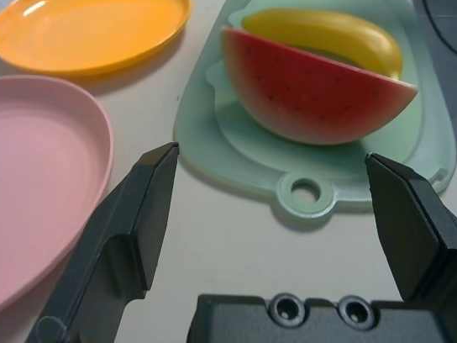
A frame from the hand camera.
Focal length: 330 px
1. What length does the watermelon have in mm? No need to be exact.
109 millimetres
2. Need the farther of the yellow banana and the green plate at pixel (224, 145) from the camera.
the yellow banana
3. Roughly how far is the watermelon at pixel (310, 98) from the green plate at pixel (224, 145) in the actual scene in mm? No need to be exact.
70 millimetres
